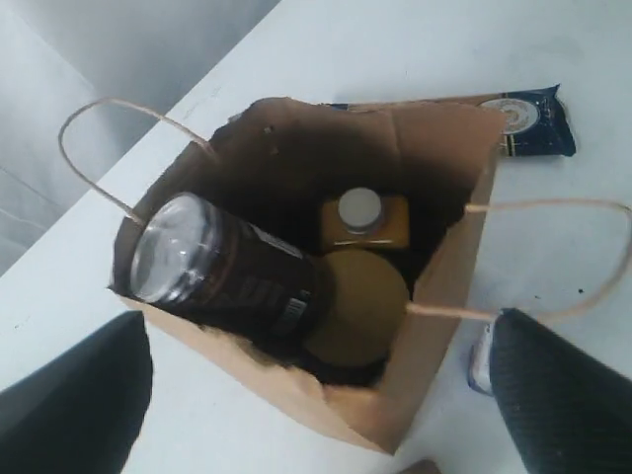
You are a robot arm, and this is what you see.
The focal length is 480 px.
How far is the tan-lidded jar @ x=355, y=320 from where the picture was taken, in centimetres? About 35.6 centimetres from the camera.
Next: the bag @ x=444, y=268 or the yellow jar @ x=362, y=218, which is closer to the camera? Going with the bag.
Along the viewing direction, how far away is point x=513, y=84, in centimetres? Around 62.1 centimetres.
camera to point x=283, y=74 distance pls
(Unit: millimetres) Point x=283, y=74 sits about 713 millimetres away.
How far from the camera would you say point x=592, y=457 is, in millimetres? Roughly 79 millimetres.
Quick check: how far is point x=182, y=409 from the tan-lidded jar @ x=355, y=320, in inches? Around 10.9 inches.
